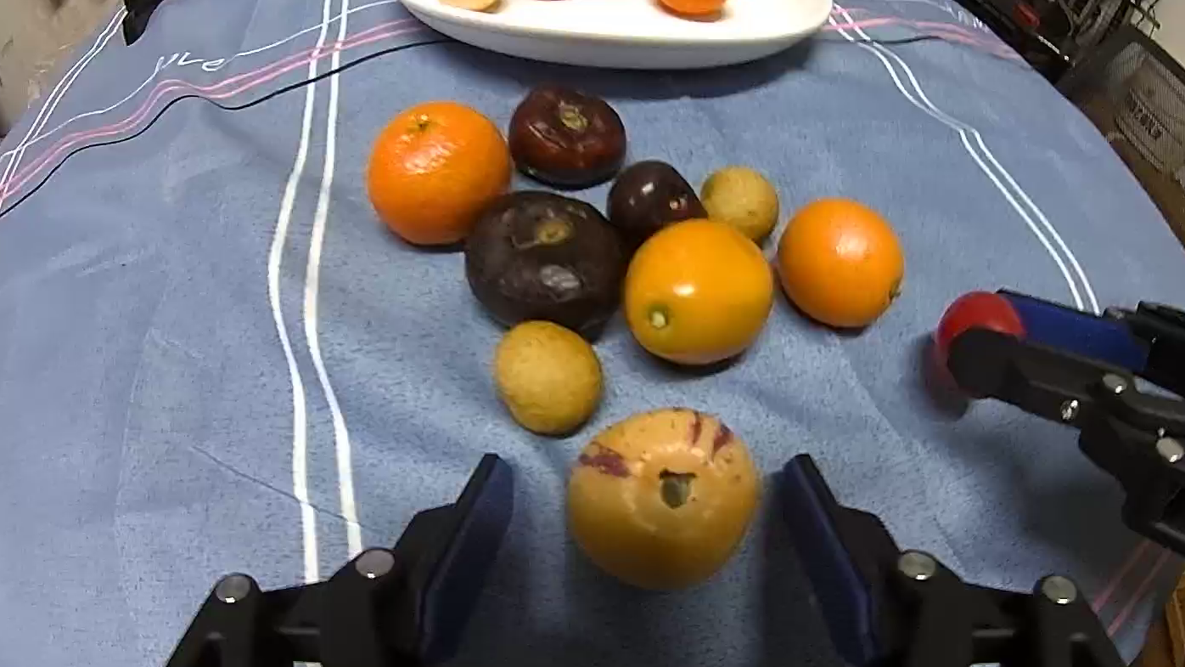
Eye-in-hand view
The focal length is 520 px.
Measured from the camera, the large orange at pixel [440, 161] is 13.4 centimeters away.
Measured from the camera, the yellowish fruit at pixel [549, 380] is 11.7 centimeters away.
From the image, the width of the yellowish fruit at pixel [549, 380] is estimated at 2.5 centimeters.
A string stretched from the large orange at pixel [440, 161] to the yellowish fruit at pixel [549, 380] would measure 7.1 centimeters.
